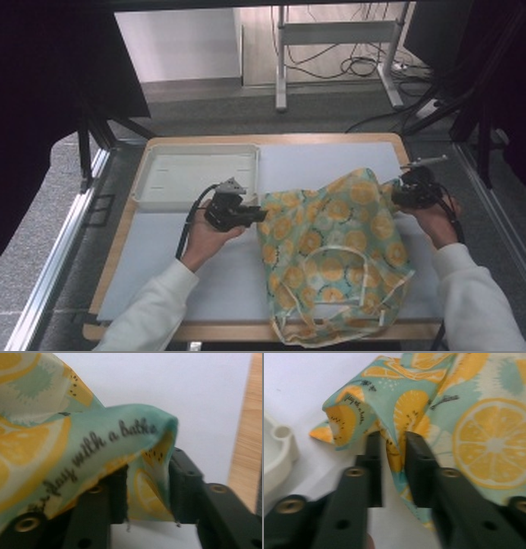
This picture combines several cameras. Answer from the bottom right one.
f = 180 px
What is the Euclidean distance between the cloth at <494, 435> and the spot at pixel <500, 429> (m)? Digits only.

0.004

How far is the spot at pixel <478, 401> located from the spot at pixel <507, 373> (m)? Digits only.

0.022

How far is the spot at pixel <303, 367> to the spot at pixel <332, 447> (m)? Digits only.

0.137

